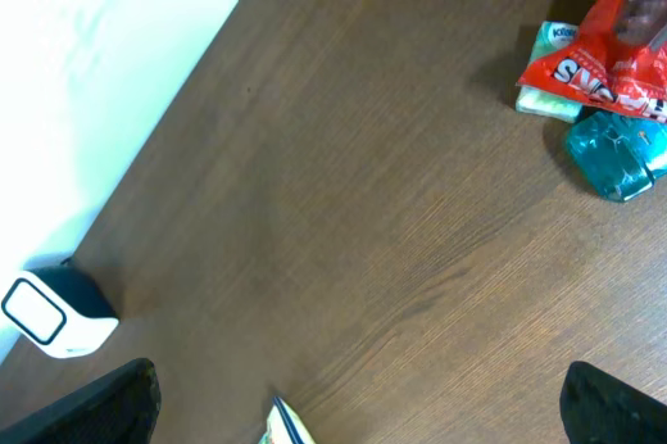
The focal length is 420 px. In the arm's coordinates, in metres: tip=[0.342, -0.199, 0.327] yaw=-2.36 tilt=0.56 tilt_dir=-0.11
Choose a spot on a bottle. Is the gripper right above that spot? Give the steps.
Bottle: at (627, 149)
Going straight down, the gripper lands at: (487, 266)
Offset right in the picture ≈ 0.112 m
Offset up in the picture ≈ 0.100 m
Picture right, in the arm's axes = (cos(yaw), sin(yaw)) = (cos(-2.36), sin(-2.36)) = (-0.710, -0.704)
Picture up, in the arm's axes = (-sin(yaw), cos(yaw)) = (0.704, -0.710)
Move = offset right · picture right + offset up · picture up = 0.112 · (-0.710, -0.704) + 0.100 · (0.704, -0.710) = (-0.009, -0.150) m
New position = tip + move = (0.342, -0.199) + (-0.009, -0.150) = (0.333, -0.349) m
Distance to move = √((-0.009)² + (-0.150)²) = 0.150 m
Lined up (within 0.02 m)? 0.150 ≥ 0.02, so no
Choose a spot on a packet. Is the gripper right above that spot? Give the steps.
Packet: at (611, 71)
Going straight down, the gripper lands at: (487, 266)
Offset right in the picture ≈ 0.097 m
Offset up in the picture ≈ 0.159 m
Picture right, in the arm's axes = (cos(yaw), sin(yaw)) = (cos(-2.36), sin(-2.36)) = (-0.710, -0.704)
Picture up, in the arm's axes = (-sin(yaw), cos(yaw)) = (0.704, -0.710)
Move = offset right · picture right + offset up · picture up = 0.097 · (-0.710, -0.704) + 0.159 · (0.704, -0.710) = (0.043, -0.181) m
New position = tip + move = (0.342, -0.199) + (0.043, -0.181) = (0.385, -0.380) m
Distance to move = √(0.043² + (-0.181)²) = 0.186 m
Lined up (within 0.02 m)? 0.186 ≥ 0.02, so no
